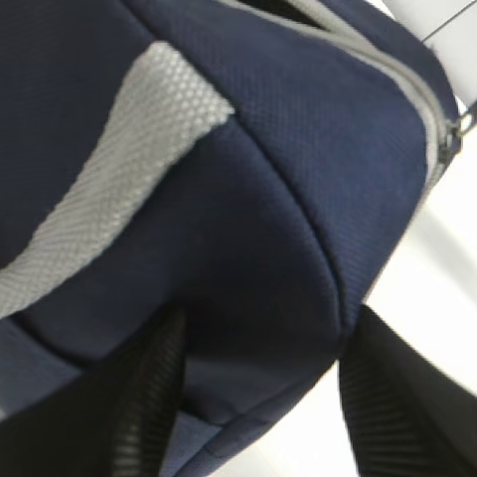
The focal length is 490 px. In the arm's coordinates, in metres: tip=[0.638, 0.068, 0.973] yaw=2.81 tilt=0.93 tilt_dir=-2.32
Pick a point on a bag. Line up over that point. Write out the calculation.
Bag: at (286, 199)
Going straight down, the gripper lands at: (265, 350)
Error right in the image ≈ -0.016 m, after correcting for the viewing angle (in raw pixels, the point is right of the landing spot)
Error up in the image ≈ 0.022 m
Image right, in the arm's axes = (cos(yaw), sin(yaw)) = (cos(2.81), sin(2.81)) = (-0.946, 0.326)
Image up, in the arm's axes = (-sin(yaw), cos(yaw)) = (-0.326, -0.946)
Move = error right × image right + error up × image up = -0.016 × (-0.946, 0.326) + 0.022 × (-0.326, -0.946) = (0.008, -0.026) m
Target = tip + move = (0.638, 0.068) + (0.008, -0.026) = (0.646, 0.042) m
Distance to move = √(0.008² + (-0.026)²) = 0.027 m
Lined up before the move (within 0.02 m)? 0.027 ≥ 0.02, so no
